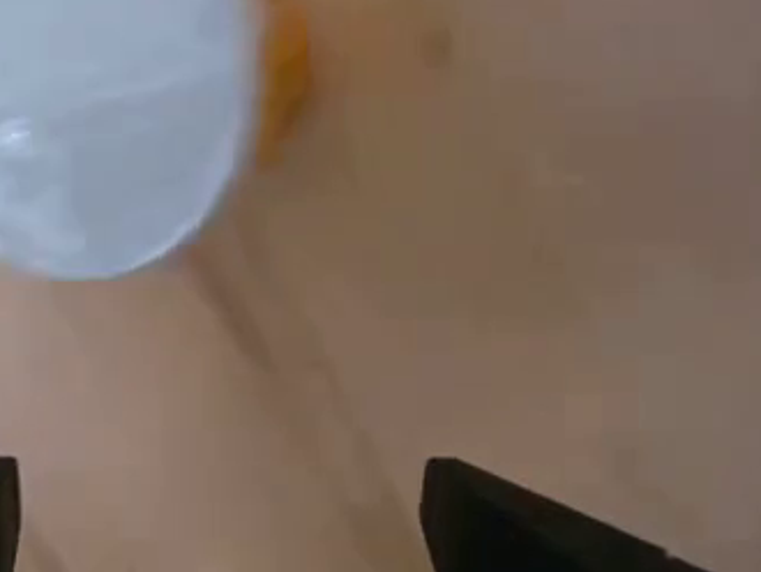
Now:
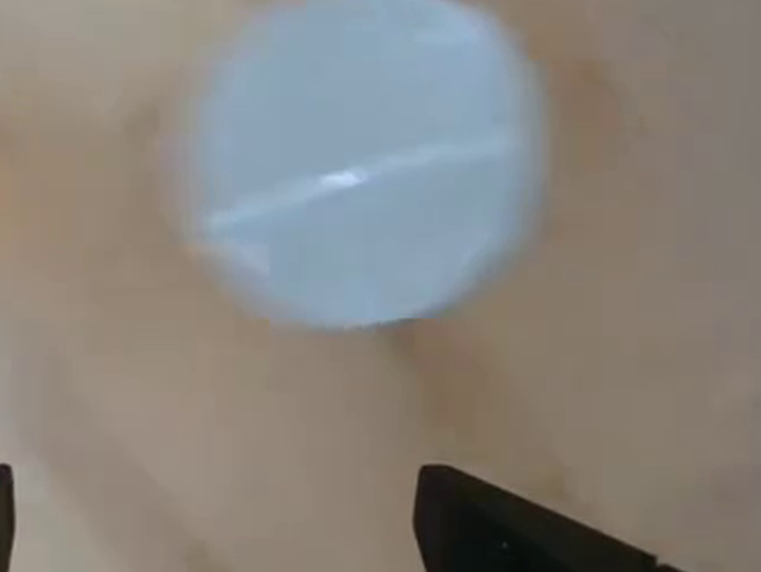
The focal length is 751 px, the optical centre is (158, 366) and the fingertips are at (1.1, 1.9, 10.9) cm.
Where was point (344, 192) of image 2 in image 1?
[57, 122]
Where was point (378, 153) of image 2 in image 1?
[93, 74]
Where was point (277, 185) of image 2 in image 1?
out of view
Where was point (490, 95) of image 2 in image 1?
[203, 13]
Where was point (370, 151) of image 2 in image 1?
[82, 74]
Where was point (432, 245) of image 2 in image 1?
[150, 188]
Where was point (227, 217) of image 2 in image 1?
out of view
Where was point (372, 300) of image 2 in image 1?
[106, 247]
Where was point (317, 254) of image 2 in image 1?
[38, 193]
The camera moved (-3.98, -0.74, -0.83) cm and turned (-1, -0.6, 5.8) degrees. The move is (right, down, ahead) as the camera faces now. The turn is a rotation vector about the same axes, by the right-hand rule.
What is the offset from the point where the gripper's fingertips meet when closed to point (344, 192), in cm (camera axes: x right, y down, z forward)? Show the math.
Same point in image 1: (57, 122)
Lens distortion: small
With the camera's turn undone = (57, 122) rotated by (1, 0.6, -5.8) degrees = (40, 119)
Shift in x = 40 - 344 = -304 px
Pixels from centre = 40 - 158 = -118 px
Depth = (focal length * move right - pixels from centre * move ahead) / shift = (751 * (-3.98) - (-118) * (-0.83)) / (-304) = (-2988.98 - 97.94) / (-304) = -3086.92 / (-304) = 10.2 cm
Right of the camera = (x - centre x) * depth / focal length = (344 - 158) * 10.2 / 751 = 2.5 cm
Down from the camera = (y - centre y) * depth / focal length = (192 - 366) * 10.2 / 751 = -2.4 cm
From the fingertips = (right, down, depth) - fingertips = (2.5, -2.4, 10.2) - (1.1, 1.9, 10.9) = (1.4, -4.3, -0.7) cm
Is that point where the fingertips would close? no
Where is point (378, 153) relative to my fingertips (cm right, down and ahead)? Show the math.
Same point in image 1: (93, 74)
Lens distortion: small
With the camera's turn undone = (93, 74) rotated by (1, 0.6, -5.8) degrees = (70, 67)
Shift in x = 70 - 378 = -308 px
Pixels from centre = 70 - 158 = -88 px
Depth = (focal length * move right - pixels from centre * move ahead) / shift = (751 * (-3.98) - (-88) * (-0.83)) / (-308) = (-2988.98 - 73.04) / (-308) = -3062.02 / (-308) = 9.9 cm
Right of the camera = (x - centre x) * depth / focal length = (378 - 158) * 9.9 / 751 = 2.9 cm
Down from the camera = (y - centre y) * depth / focal length = (153 - 366) * 9.9 / 751 = -2.8 cm
From the fingertips = (right, down, depth) - fingertips = (2.9, -2.8, 9.9) - (1.1, 1.9, 10.9) = (1.8, -4.7, -1.0) cm
Is that point where the fingertips would close? no
